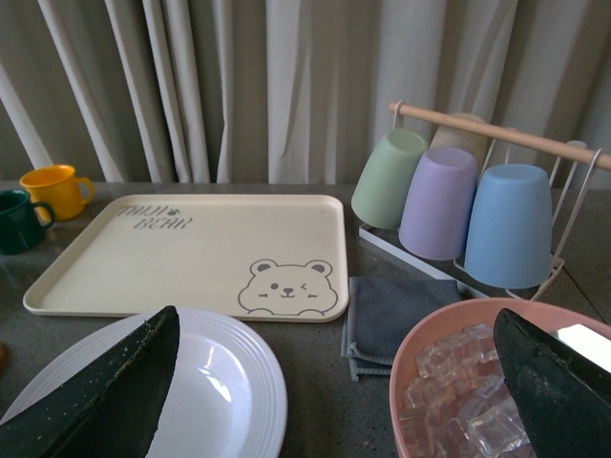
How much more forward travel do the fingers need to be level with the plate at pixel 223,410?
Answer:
12.7 cm.
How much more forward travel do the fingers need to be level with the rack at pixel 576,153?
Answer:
27.4 cm.
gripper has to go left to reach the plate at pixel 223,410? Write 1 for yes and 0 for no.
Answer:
1
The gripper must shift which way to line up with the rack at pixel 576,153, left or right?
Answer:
Right.
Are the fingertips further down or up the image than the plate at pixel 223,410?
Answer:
Up.
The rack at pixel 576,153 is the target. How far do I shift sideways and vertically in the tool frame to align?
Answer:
Right: 24.9 cm and down: 4.3 cm.
